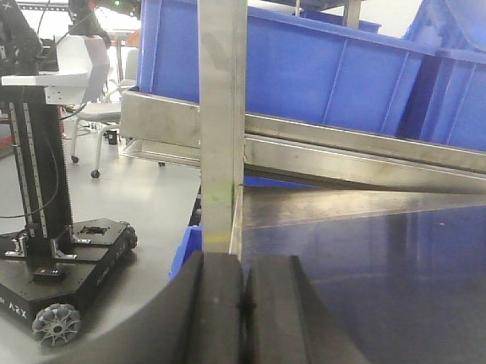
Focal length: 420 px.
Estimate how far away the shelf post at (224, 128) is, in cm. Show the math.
Actual size ≈ 6.1 cm
Edge pixels: (200, 128), (243, 128)
Size in the image = 243 − 200 = 43 px
Depth = focal length × actual size ÷ size in the image = 420 × 6.1 ÷ 43 = 59.6 cm
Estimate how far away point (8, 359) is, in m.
1.296
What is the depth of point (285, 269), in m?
0.102
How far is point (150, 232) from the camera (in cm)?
208.4
